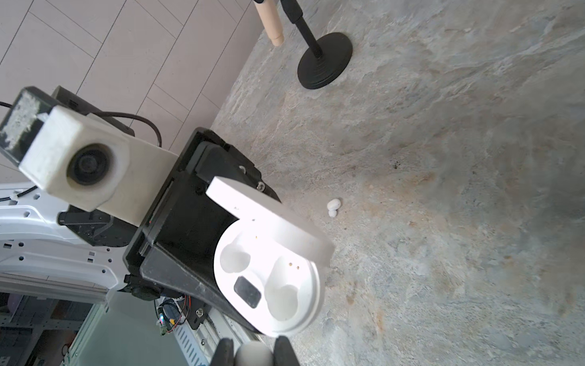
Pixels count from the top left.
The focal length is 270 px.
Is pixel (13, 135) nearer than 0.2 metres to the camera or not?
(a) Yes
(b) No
a
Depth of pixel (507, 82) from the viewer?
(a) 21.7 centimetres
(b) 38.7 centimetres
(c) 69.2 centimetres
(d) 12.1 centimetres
b
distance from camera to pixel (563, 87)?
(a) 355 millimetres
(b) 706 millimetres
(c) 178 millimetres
a
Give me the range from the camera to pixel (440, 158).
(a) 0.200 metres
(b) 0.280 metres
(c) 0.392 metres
c
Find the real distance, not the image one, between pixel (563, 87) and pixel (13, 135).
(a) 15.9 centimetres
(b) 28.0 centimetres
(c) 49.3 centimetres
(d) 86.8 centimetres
c
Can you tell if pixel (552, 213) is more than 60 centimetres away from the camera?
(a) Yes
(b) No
b
